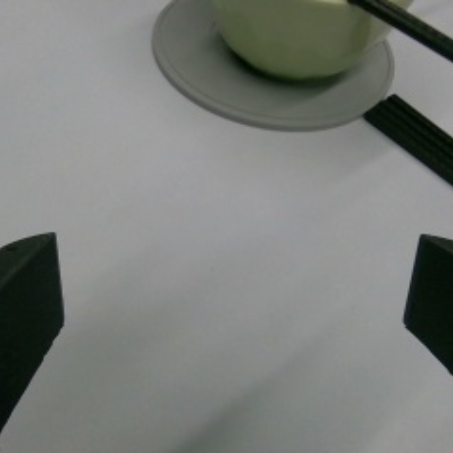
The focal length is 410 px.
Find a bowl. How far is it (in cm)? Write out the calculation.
Location: (293, 36)
Edges: (223, 39), (380, 39)
Size in the image = 380 - 223 = 157 px
True size ≈ 8.3 cm
Distance from the camera = focal length * true size / size in the image = 410 * 8.3 / 157 = 21.7 cm
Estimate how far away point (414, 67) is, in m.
0.271
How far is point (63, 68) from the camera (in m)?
0.249
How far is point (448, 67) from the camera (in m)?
0.274
